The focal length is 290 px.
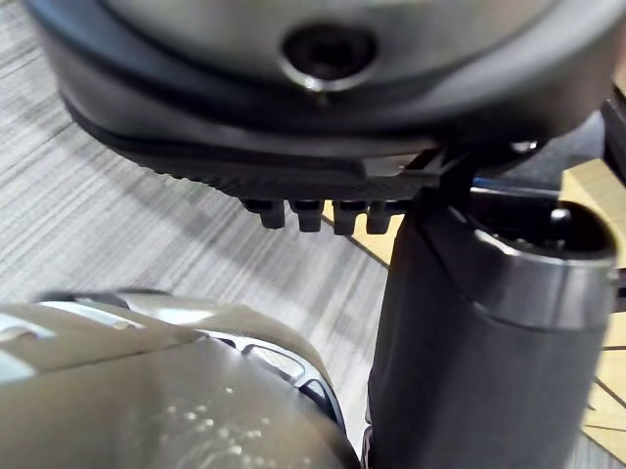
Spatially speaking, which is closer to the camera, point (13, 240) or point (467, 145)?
point (467, 145)

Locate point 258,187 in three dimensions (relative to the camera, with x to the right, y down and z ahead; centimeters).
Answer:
(-1.8, -1.7, 7.6)

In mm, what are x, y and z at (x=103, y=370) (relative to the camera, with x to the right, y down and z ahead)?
(-73, 39, 95)

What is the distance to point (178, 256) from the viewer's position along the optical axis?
0.582 meters

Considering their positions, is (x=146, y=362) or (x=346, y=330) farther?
(x=346, y=330)

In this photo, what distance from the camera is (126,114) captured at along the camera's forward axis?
0.049m

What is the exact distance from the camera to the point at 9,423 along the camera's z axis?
8.1cm

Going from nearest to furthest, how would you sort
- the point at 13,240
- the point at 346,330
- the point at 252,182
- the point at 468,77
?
1. the point at 468,77
2. the point at 252,182
3. the point at 13,240
4. the point at 346,330

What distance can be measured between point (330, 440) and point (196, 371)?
5.9cm

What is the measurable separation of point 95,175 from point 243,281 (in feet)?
1.116

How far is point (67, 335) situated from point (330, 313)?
63.3 cm

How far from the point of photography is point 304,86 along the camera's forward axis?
0.147ft

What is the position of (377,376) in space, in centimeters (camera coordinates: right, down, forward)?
(1.2, 3.0, 6.9)

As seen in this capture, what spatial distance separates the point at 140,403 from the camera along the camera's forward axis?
93 mm

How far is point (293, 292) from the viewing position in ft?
2.234

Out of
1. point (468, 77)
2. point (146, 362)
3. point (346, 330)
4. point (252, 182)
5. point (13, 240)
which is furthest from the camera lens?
point (346, 330)

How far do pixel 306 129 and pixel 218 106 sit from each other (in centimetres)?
1.4

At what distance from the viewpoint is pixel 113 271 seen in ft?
1.748

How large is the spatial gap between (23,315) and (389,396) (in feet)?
0.468

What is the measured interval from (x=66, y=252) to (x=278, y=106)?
0.645 metres

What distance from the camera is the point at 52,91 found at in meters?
0.541

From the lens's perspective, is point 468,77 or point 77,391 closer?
point 468,77

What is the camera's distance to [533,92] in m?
0.043
